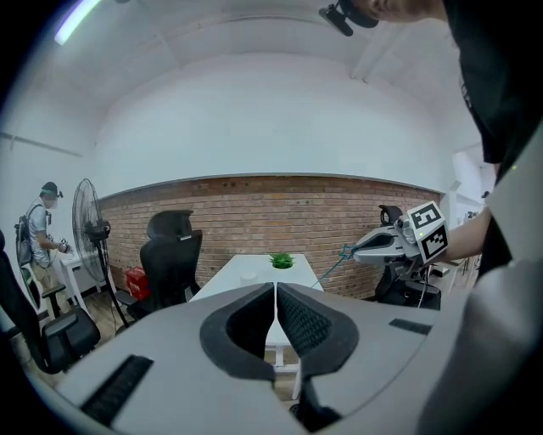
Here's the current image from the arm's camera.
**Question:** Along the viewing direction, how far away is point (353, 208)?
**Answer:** 115.4 centimeters

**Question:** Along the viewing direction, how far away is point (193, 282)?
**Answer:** 86.1 centimeters

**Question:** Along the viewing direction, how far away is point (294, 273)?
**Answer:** 77.3 centimeters

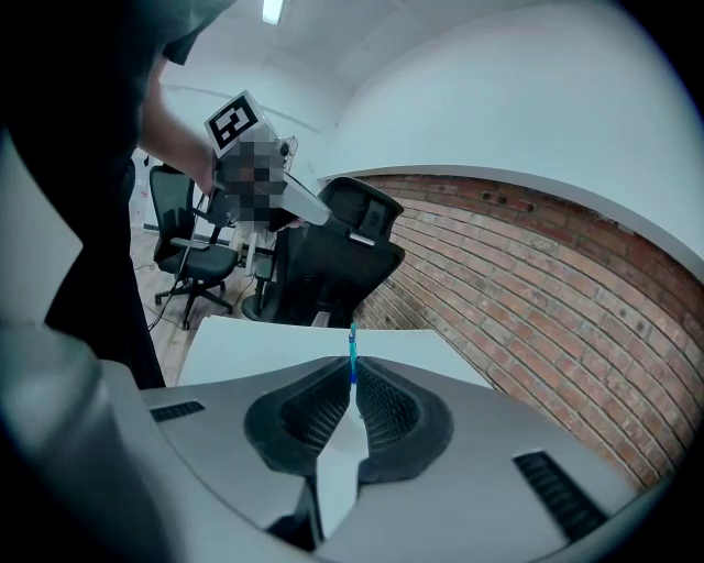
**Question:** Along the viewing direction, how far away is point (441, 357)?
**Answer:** 52.7 centimeters

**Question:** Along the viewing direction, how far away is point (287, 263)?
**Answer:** 61.6 centimeters

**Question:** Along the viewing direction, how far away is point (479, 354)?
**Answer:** 52.3 centimeters

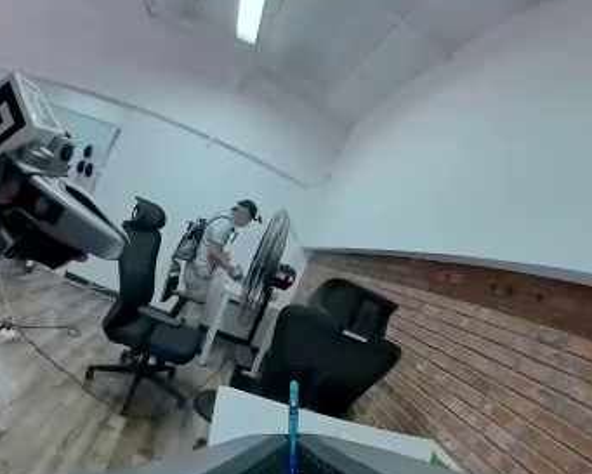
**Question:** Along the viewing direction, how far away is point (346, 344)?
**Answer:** 90.1 centimeters

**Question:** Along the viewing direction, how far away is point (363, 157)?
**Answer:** 265.2 centimeters

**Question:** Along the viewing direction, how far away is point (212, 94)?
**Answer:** 309.0 centimeters

